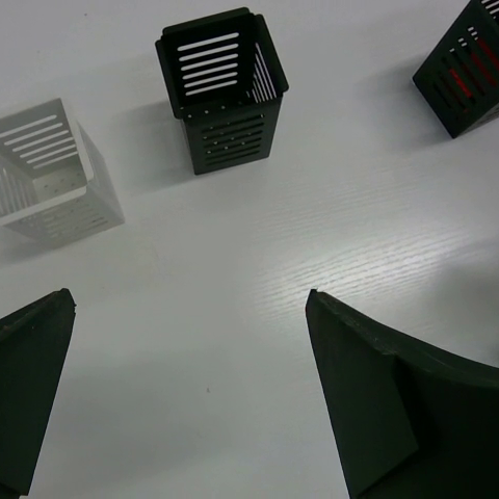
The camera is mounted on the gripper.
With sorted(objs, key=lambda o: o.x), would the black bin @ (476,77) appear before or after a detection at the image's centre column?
After
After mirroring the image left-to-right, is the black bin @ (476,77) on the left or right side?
Left
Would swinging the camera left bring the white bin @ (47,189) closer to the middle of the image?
Yes
